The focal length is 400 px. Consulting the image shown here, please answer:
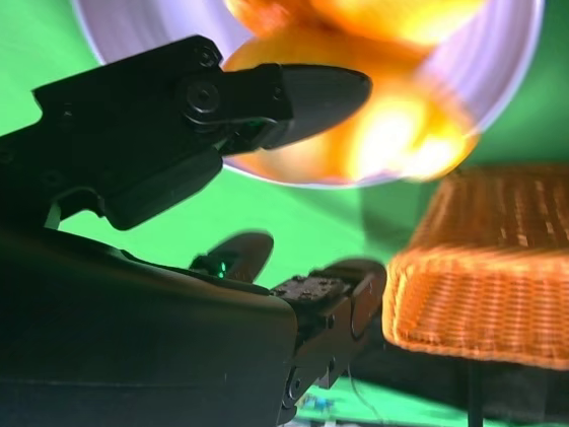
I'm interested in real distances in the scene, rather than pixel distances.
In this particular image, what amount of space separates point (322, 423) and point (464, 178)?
1643mm

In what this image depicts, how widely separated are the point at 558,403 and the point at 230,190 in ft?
2.548

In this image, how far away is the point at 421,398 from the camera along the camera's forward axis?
0.751 m

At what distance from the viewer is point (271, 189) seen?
32.1 centimetres

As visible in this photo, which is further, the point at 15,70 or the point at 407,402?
the point at 407,402

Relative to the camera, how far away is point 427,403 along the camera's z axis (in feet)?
2.457

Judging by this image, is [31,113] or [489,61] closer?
[489,61]

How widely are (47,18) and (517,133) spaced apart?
272mm

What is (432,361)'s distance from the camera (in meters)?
0.695

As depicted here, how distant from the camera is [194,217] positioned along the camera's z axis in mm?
389

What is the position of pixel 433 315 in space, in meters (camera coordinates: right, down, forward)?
(0.130, 0.090, 0.337)

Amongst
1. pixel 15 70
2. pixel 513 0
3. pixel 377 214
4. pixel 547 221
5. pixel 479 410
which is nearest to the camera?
pixel 513 0

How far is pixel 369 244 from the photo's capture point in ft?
1.211

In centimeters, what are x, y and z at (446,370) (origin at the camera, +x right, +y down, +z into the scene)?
(31.2, 30.3, 73.7)

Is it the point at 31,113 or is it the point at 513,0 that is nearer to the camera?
the point at 513,0

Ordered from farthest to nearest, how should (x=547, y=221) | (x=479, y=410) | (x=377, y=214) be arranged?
(x=479, y=410), (x=377, y=214), (x=547, y=221)

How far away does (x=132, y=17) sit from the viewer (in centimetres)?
19.9

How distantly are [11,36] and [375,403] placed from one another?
84.7 cm

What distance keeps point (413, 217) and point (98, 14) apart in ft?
0.828

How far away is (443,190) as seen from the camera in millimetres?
258

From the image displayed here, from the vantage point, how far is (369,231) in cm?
34.9

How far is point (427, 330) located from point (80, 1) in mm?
335

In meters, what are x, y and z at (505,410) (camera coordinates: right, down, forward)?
(0.425, 0.378, 0.727)
